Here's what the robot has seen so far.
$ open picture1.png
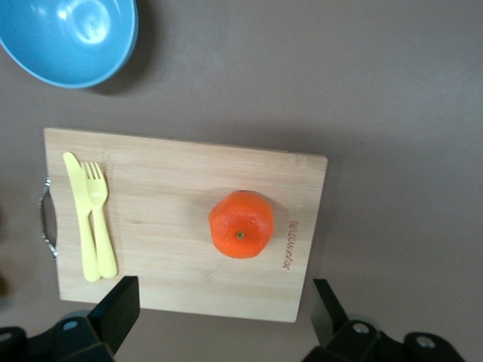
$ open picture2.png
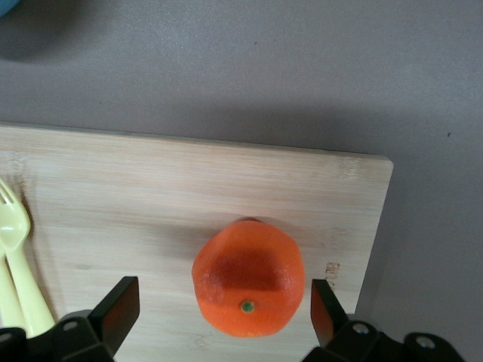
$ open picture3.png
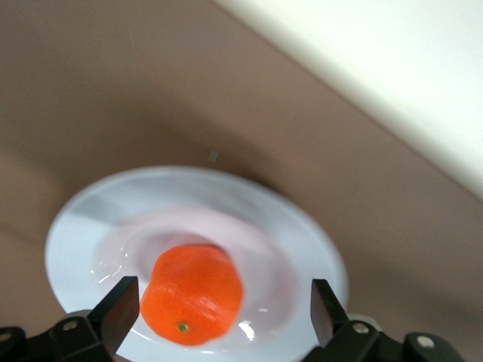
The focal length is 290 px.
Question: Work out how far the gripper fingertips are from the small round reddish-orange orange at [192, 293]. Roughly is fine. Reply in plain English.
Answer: The fingertips are 4 cm from the small round reddish-orange orange at [192, 293].

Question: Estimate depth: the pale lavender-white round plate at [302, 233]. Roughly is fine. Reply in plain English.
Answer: It's roughly 20 cm from the lens.

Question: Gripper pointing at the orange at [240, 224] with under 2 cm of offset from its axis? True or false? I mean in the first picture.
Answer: True

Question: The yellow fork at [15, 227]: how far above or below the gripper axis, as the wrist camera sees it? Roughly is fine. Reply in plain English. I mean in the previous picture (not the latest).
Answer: 3 cm up in the tool frame.

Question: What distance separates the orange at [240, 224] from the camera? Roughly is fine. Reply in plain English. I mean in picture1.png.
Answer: Roughly 31 cm from the viewpoint.

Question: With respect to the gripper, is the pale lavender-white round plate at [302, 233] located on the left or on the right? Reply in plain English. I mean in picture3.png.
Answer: Should be right.

